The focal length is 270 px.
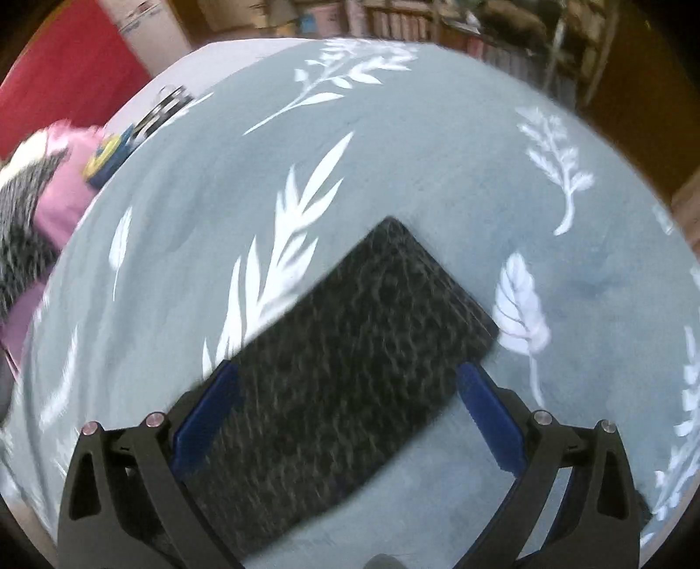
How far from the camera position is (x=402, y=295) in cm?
15.4

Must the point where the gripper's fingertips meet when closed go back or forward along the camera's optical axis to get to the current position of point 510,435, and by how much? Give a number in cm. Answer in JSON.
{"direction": "back", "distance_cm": 6.7}

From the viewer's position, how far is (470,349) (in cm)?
14.2

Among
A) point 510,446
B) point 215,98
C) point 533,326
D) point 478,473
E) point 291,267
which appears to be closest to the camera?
point 510,446

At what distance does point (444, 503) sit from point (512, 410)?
104 mm

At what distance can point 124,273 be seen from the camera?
21.4 centimetres

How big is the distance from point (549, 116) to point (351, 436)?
37.7cm

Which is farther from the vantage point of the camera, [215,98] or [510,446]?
[215,98]

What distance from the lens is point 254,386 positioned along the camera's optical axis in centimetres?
15.4

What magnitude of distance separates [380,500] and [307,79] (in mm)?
398

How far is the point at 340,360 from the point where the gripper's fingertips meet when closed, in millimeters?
24

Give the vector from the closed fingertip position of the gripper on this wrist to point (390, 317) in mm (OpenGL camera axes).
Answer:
(22, 19, -24)

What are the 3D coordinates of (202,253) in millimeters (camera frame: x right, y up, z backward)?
(-126, 29, -208)

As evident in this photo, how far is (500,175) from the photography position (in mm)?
181

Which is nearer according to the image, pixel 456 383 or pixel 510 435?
pixel 510 435

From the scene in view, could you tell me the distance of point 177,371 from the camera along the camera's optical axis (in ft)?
0.582

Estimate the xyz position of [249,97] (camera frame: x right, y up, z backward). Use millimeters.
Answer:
(-119, 228, -249)

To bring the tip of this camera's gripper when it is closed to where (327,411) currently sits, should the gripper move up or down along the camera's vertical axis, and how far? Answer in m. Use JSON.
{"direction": "down", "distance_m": 0.035}

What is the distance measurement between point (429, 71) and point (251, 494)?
43.9cm

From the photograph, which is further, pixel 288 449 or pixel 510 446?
pixel 288 449

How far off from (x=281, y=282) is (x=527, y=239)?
0.595 ft

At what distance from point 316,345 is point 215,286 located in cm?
10.1

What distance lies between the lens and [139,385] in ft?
0.586

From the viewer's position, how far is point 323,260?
0.185 metres

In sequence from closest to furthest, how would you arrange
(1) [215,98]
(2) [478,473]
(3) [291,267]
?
(2) [478,473], (3) [291,267], (1) [215,98]

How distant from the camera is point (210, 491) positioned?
5.21 inches

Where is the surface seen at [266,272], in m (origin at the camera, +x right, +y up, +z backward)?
(-0.061, 0.011, -0.191)
